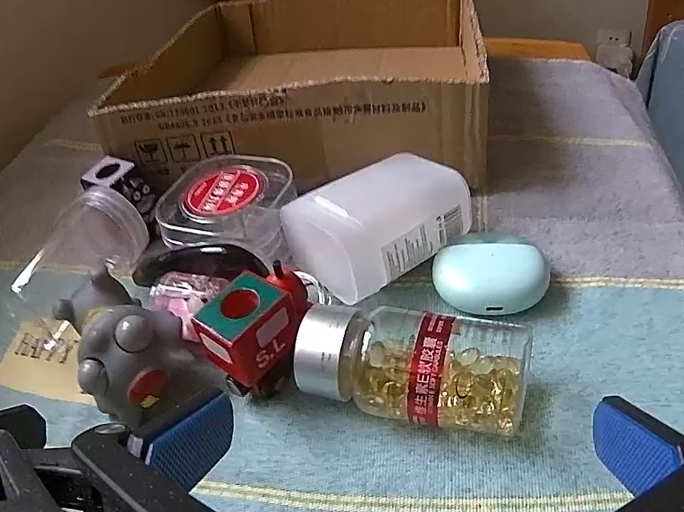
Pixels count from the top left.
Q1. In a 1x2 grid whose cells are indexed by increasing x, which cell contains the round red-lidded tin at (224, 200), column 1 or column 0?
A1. Column 0.

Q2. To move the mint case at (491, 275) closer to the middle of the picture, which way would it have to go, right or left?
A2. Left.

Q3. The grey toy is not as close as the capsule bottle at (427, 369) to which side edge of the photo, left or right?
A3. Right.

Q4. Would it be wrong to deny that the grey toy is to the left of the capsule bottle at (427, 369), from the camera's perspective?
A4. Yes.

